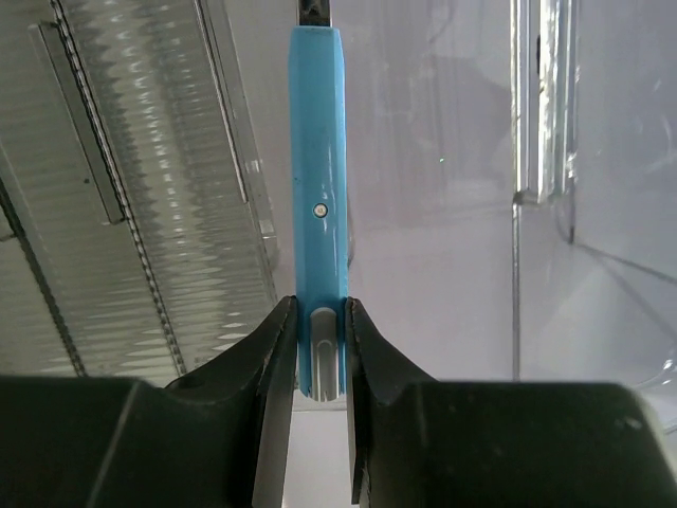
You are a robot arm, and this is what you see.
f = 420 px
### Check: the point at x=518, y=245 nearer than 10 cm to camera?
No.

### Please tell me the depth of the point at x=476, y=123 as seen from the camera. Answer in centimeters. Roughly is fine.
31 cm.

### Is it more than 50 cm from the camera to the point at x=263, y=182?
No.

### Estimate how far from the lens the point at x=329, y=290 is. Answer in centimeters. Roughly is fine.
14 cm.

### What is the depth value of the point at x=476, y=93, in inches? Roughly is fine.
12 in.

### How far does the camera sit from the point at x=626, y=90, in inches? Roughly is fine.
12 in.

